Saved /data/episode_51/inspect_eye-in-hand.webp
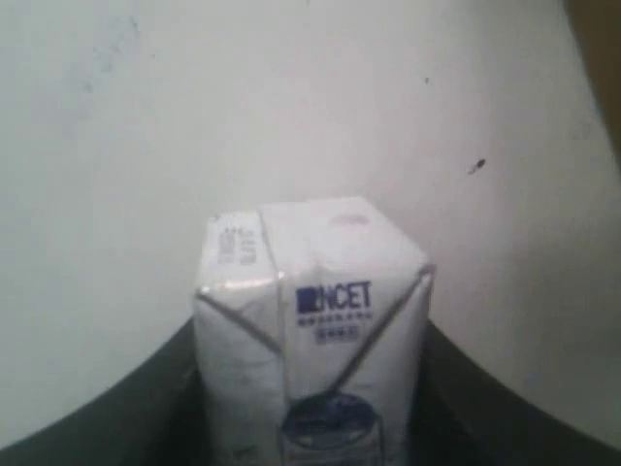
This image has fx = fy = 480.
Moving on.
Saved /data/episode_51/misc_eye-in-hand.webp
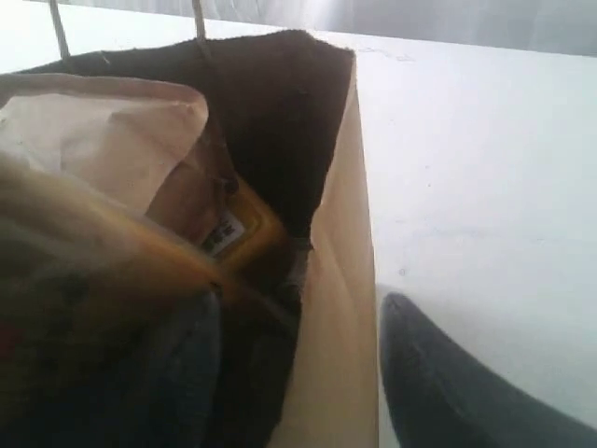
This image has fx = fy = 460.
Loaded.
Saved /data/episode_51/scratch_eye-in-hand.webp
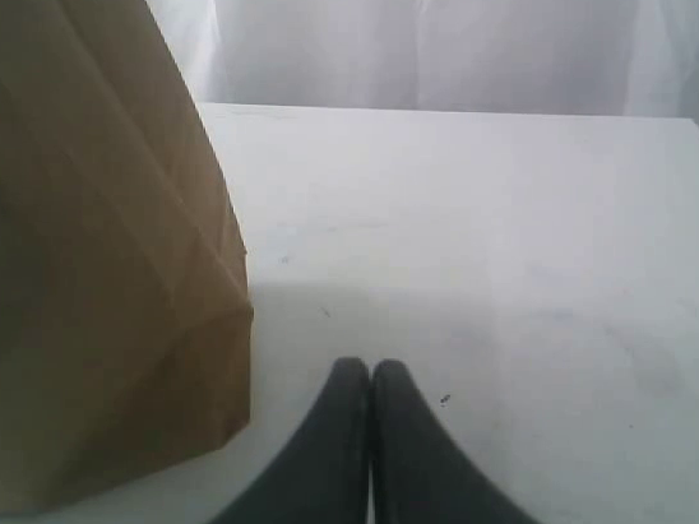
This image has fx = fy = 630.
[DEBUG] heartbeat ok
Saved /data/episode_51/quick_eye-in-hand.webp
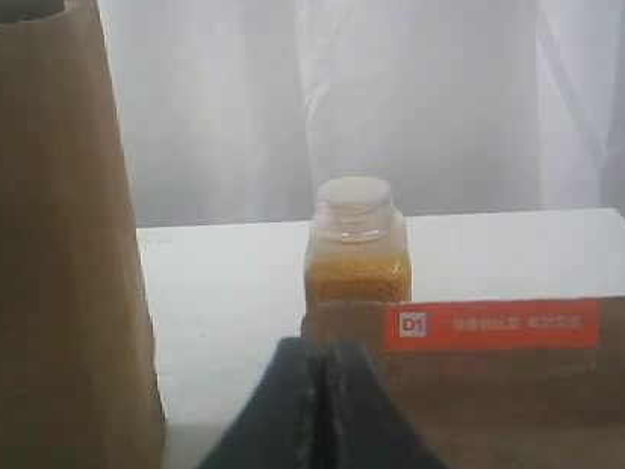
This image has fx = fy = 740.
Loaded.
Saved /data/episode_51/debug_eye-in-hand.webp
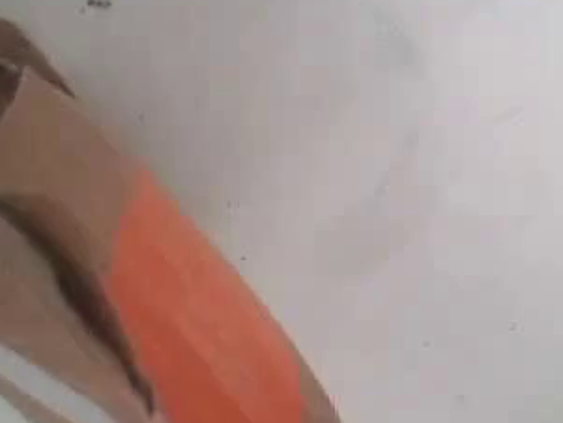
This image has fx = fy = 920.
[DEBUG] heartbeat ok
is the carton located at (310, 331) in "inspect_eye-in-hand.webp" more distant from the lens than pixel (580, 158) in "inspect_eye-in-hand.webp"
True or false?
false
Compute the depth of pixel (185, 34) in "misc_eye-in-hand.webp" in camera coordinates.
about 68.4 cm
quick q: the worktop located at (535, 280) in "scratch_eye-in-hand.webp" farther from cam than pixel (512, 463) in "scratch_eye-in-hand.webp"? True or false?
true
